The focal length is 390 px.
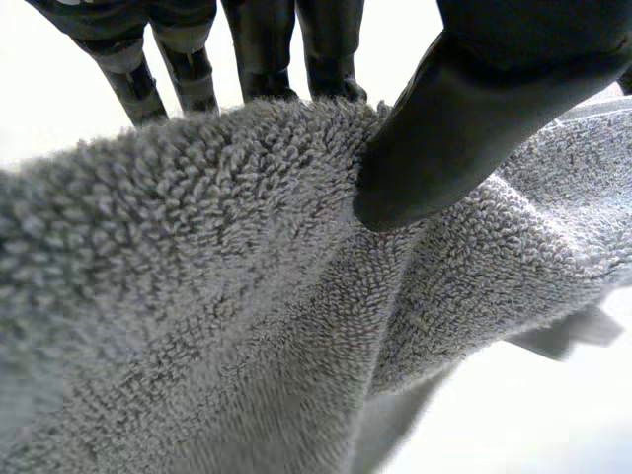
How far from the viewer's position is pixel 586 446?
47.8 centimetres
